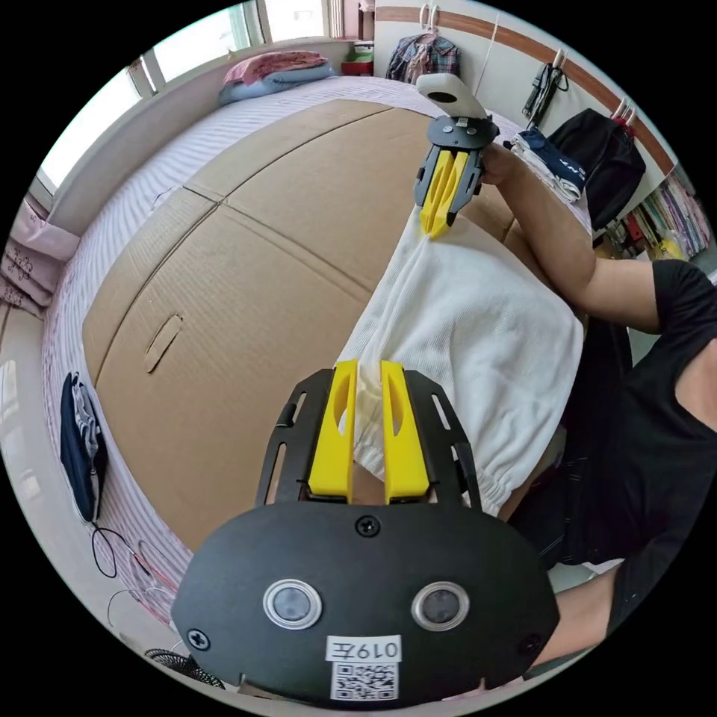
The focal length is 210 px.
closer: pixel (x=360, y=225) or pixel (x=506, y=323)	Pixel (x=506, y=323).
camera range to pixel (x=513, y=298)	11.0 inches.
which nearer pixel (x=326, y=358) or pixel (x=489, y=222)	Pixel (x=326, y=358).
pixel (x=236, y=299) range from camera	12.9 inches.
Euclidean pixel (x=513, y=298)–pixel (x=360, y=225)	12.0 inches.
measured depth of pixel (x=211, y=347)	12.4 inches.
